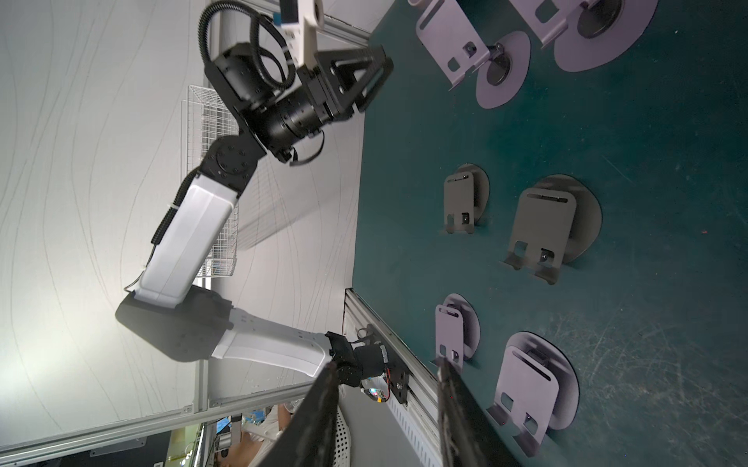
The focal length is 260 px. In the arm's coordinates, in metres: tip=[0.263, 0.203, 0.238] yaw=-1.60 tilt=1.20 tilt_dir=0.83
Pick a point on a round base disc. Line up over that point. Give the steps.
Round base disc: at (471, 326)
Where the gripper would land: (668, 330)
Error right in the image ≈ -0.202 m
Error up in the image ≈ -0.024 m
Image right, in the arm's axes = (cos(yaw), sin(yaw)) = (cos(-1.60), sin(-1.60)) = (-0.029, -1.000)
Image up, in the arm's axes = (-sin(yaw), cos(yaw)) = (1.000, -0.029)
Move = error right × image right + error up × image up = -0.202 × (-0.029, -1.000) + (-0.024) × (1.000, -0.029) = (-0.018, 0.203) m
New position = tip + move = (0.263, 0.203) + (-0.018, 0.203) = (0.245, 0.406) m
Length of the move = √((-0.018)² + 0.203²) = 0.204 m
Lined up to begin with (within 0.02 m)? 0.204 ≥ 0.02, so no
